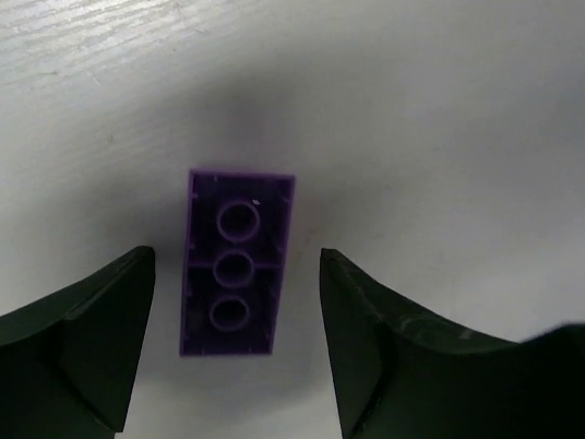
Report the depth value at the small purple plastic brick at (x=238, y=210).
13 centimeters
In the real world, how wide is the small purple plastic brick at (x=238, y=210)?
3 centimeters
